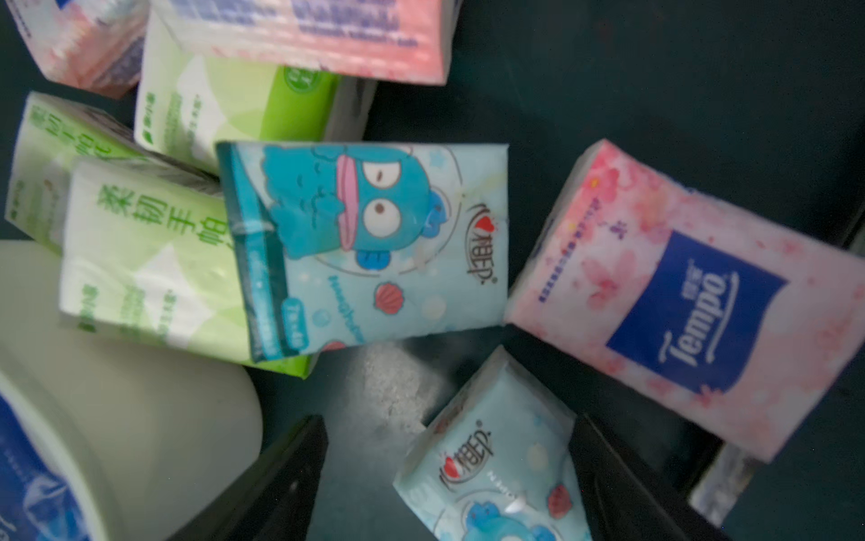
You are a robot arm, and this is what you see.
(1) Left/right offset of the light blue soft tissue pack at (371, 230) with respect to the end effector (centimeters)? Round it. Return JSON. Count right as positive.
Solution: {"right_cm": -2}
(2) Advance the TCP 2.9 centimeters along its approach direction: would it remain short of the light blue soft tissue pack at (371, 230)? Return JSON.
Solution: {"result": false}
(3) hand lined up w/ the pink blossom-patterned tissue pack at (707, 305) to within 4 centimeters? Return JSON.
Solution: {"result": false}
